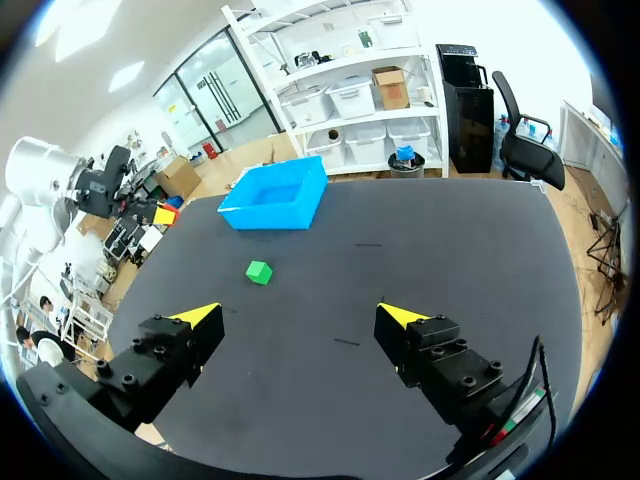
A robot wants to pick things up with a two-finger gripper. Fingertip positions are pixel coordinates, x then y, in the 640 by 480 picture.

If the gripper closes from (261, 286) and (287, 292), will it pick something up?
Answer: No

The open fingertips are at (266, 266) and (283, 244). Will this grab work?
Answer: No

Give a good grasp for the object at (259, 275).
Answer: [[260, 293], [262, 258]]

